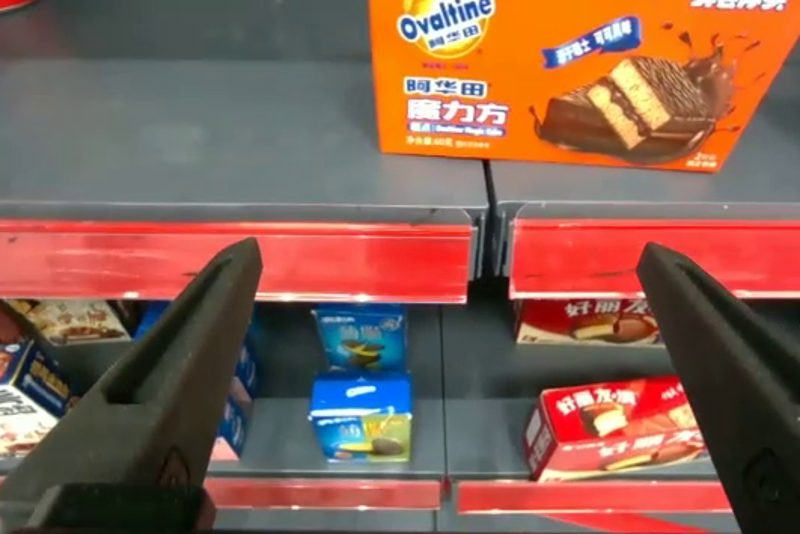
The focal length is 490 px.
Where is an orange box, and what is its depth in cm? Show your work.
Position in the image: (622, 82)
Endpoints: (375, 85), (769, 85)
Size in pixels = 769 - 375 = 394 px
True size: about 18.0 cm
Depth = focal length * true size / size in pixels = 490 * 18.0 / 394 = 22.4 cm
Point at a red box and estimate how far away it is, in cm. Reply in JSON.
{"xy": [609, 427], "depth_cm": 47.9}
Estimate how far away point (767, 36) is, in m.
0.20
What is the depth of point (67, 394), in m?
0.53
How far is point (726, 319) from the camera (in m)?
0.10
